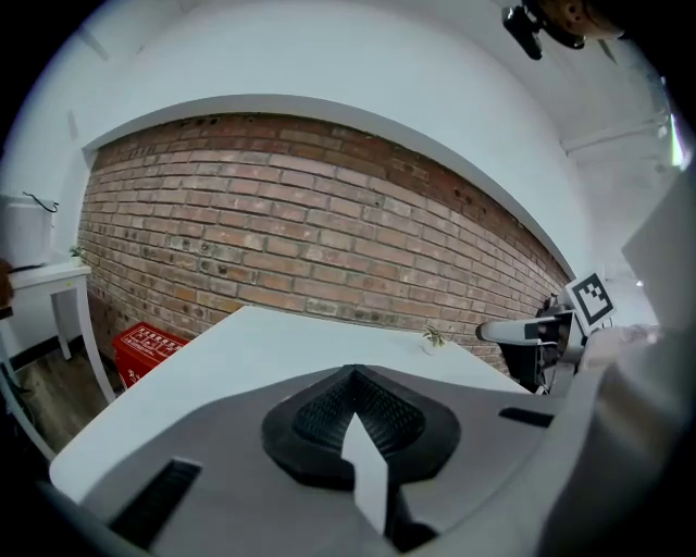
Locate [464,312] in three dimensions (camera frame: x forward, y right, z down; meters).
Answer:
(0.663, 0.536, 0.153)

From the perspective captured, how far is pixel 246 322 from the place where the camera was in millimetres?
394

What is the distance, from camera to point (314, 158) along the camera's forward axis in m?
0.49

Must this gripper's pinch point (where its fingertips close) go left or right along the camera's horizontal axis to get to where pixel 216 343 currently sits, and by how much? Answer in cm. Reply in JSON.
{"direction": "left", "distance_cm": 27.8}

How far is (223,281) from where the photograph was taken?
1.593 feet

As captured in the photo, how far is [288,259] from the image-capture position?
0.52 m

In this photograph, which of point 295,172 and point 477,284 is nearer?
point 295,172

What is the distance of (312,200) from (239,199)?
0.25 meters

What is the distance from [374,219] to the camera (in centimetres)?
54.6

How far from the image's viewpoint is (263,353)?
297 mm

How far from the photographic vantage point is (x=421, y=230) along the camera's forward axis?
57.9cm

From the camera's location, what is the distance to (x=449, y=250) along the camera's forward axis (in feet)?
2.00

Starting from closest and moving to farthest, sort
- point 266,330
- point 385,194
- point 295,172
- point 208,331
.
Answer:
point 208,331, point 266,330, point 295,172, point 385,194

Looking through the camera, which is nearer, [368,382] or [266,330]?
[368,382]

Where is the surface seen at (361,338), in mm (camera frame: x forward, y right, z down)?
(479, 37, 179)

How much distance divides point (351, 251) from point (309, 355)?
0.35 metres

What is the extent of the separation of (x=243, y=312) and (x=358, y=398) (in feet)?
1.57

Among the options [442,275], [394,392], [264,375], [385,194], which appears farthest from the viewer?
[442,275]

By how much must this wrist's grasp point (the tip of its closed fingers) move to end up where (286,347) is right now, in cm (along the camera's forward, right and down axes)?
(23.1, -14.9, 9.9)

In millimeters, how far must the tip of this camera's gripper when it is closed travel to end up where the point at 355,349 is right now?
322

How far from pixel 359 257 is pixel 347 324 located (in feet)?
0.79

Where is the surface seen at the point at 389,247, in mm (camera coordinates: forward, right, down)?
(567, 144, -116)

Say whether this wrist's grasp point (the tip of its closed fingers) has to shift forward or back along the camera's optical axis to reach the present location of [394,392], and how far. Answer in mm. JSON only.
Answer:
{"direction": "back", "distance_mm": 39}

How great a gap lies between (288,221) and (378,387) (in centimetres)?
53.8

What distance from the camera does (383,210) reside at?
54.7cm

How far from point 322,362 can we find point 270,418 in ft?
0.98

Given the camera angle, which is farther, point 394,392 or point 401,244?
point 401,244
